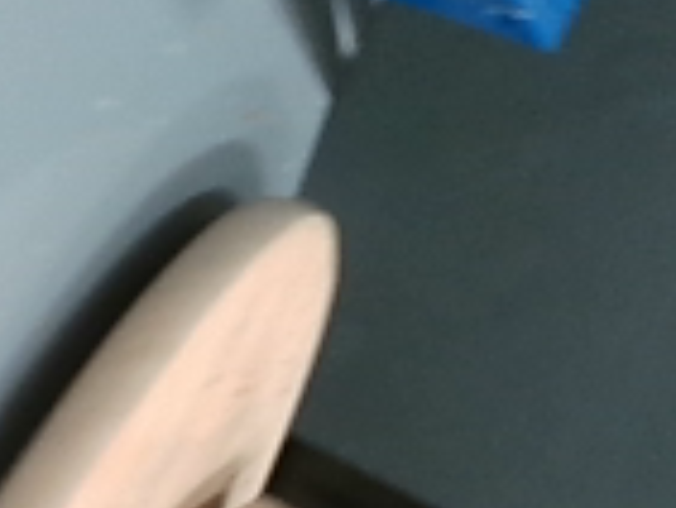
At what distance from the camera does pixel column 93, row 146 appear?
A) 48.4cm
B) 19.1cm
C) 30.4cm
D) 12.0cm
B)
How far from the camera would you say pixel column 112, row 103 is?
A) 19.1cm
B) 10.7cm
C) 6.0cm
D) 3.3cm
A)
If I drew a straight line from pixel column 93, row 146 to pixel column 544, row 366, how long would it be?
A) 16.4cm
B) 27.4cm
B)
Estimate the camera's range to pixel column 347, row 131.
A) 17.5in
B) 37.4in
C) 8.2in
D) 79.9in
A)
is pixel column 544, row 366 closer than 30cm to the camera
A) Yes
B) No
B)
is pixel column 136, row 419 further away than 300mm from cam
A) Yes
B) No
B)
